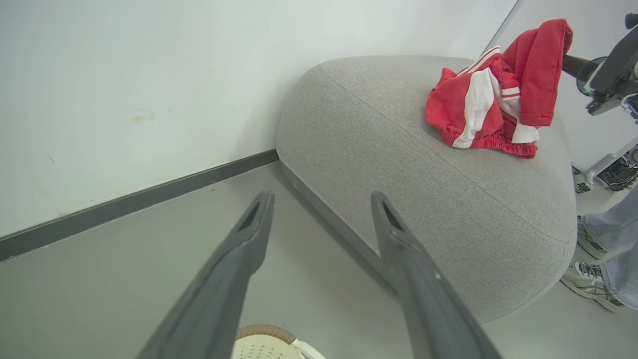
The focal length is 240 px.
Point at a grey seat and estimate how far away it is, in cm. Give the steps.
Location: (399, 164)
Edge pixels: (292, 87), (571, 258)
Size in the image = √((571 - 292)² + (258 - 87)²) = 327 px
Actual size ≈ 52.7 cm
Distance = focal length · actual size / size in the image = 240 · 52.7 / 327 = 38.7 cm
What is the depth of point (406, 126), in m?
0.382
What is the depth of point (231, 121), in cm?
50.1
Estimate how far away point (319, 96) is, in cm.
43.8
